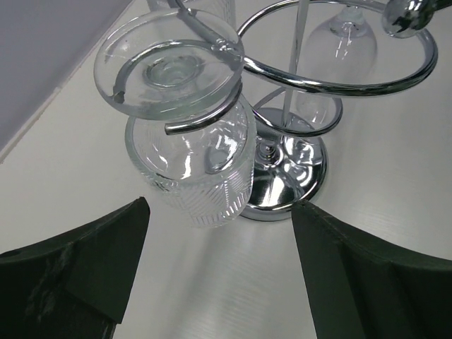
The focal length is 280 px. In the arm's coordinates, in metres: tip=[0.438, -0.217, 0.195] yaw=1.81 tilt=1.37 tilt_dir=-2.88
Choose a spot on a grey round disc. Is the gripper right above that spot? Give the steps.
Grey round disc: pixel (289, 176)
Spot straight below the gripper: (238, 263)
Error right in the picture ≈ 0.063 m
Error up in the picture ≈ 0.091 m
Picture right, in the arm's axes = (cos(yaw), sin(yaw)) = (cos(1.81), sin(1.81)) = (-0.237, 0.972)
Picture up, in the arm's axes = (-sin(yaw), cos(yaw)) = (-0.972, -0.237)
Move = error right × picture right + error up × picture up = 0.063 × (-0.237, 0.972) + 0.091 × (-0.972, -0.237) = (-0.103, 0.040) m
Target = tip + move = (0.438, -0.217) + (-0.103, 0.040) = (0.335, -0.177) m
Length of the move = √((-0.103)² + 0.040²) = 0.110 m
Lined up (within 0.02 m)? 0.110 ≥ 0.02, so no
